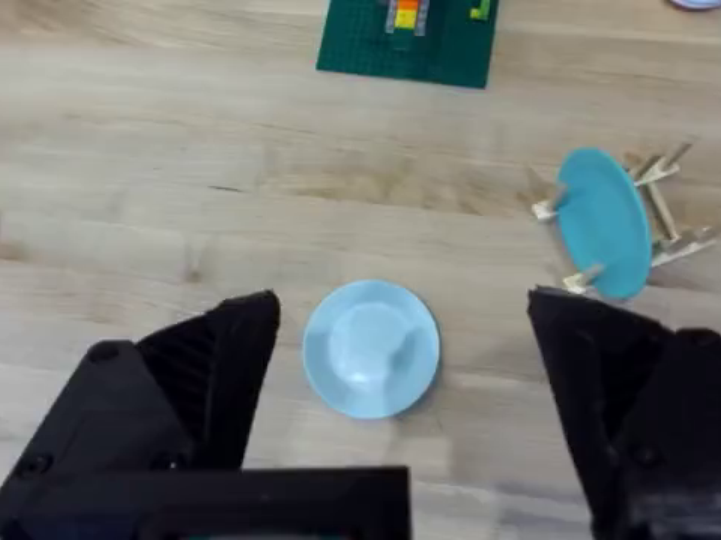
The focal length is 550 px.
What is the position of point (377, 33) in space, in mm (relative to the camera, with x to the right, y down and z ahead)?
(17, -224, 515)

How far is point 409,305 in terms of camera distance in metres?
0.46

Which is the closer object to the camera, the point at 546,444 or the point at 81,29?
the point at 546,444

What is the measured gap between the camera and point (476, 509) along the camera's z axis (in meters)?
0.43

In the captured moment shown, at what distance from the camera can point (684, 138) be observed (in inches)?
17.97

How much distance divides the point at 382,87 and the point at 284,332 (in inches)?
9.47

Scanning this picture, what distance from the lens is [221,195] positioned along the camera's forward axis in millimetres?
511

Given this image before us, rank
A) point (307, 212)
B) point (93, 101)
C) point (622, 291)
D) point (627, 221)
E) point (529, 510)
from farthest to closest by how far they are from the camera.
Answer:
1. point (93, 101)
2. point (307, 212)
3. point (529, 510)
4. point (622, 291)
5. point (627, 221)

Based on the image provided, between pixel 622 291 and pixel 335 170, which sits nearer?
pixel 622 291

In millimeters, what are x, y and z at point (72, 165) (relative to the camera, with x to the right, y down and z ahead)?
(-272, -99, 540)

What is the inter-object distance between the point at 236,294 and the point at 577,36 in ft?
1.27

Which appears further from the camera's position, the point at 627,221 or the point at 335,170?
the point at 335,170

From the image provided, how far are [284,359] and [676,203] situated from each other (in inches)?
14.12

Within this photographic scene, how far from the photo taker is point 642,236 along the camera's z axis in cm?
34.4

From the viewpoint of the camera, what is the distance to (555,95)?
0.48m

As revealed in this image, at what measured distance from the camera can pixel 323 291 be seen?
480mm

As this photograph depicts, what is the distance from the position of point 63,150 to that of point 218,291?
21.3cm

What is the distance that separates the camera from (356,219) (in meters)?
0.49

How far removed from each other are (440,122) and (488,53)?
3.14 inches

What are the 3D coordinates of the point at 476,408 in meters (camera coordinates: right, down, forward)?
(0.095, 0.113, 0.442)

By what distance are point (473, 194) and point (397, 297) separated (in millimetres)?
114

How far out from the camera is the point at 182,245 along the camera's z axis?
50.8 cm

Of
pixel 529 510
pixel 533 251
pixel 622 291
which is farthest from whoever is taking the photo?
pixel 533 251
